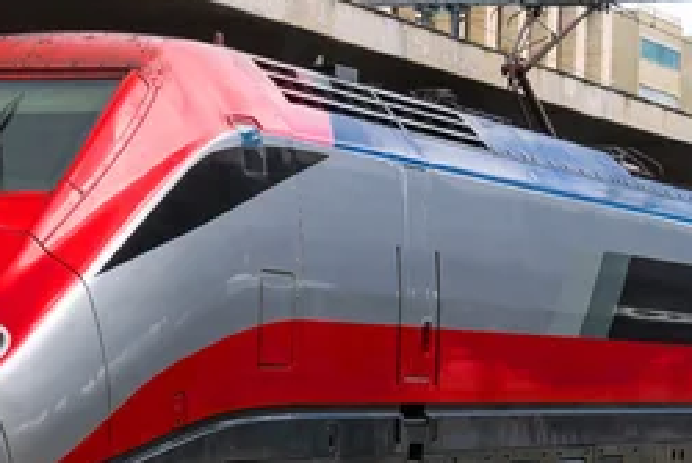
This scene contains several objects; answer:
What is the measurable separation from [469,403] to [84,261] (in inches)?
177

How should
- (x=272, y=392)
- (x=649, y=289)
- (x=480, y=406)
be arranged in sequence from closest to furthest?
(x=272, y=392), (x=480, y=406), (x=649, y=289)

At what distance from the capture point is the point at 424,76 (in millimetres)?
22564

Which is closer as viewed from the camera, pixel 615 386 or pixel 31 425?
pixel 31 425

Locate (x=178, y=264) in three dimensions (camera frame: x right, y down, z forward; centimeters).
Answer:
(-90, 18, 1168)

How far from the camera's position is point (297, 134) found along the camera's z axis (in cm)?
1299

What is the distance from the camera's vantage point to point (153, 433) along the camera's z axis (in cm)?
1151

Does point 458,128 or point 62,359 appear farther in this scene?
point 458,128

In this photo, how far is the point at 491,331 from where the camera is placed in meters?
15.2

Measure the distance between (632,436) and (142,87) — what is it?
7.09m

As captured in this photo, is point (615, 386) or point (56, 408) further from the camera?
point (615, 386)

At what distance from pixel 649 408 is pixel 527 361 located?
105 inches

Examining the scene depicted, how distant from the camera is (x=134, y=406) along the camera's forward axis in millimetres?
11340

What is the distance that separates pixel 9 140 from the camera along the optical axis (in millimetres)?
11968

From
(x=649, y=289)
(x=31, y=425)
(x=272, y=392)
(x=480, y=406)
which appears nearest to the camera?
(x=31, y=425)

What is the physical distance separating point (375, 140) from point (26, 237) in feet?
11.5

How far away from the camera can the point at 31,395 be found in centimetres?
1068

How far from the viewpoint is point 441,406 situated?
1456cm

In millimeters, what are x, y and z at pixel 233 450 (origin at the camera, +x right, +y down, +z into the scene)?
(-633, 1235, 12227)

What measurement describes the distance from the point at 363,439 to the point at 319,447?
562mm

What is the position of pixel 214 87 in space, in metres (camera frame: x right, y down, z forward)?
(-0.76, -0.83, 12.56)

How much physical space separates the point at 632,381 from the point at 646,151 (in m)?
12.3

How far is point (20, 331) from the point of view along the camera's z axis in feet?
35.2
